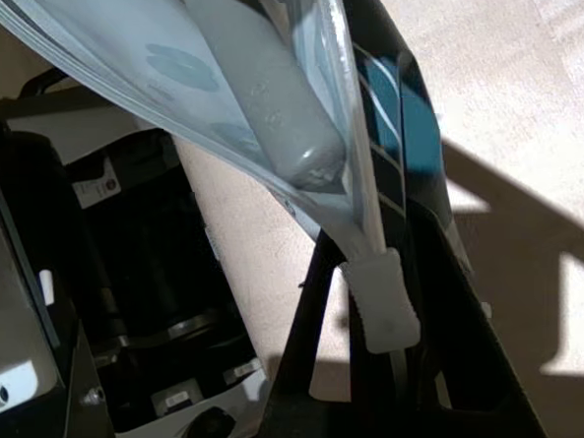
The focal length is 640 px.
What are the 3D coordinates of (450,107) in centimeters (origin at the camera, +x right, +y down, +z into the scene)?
(5.0, -3.5, 19.6)

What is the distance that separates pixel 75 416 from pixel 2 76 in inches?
34.39

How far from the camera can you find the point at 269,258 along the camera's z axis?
0.207 meters

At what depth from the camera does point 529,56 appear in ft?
0.629

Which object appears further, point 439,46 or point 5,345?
point 5,345

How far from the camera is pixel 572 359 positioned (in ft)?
0.597

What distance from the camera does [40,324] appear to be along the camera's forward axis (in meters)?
0.349

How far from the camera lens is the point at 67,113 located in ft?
2.460

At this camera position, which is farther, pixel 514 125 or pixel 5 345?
pixel 5 345

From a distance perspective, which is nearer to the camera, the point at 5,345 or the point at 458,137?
the point at 458,137

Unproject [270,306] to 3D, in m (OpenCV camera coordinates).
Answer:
(-0.007, 0.028, 0.208)

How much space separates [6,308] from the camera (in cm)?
32.9

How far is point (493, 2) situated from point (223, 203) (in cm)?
10.7

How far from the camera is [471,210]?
0.193 meters

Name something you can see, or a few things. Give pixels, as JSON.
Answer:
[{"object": "printed bag", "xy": [203, 44]}]

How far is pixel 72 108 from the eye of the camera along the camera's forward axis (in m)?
0.754

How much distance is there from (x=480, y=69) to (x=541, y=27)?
0.022 metres

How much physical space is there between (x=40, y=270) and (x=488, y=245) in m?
0.263
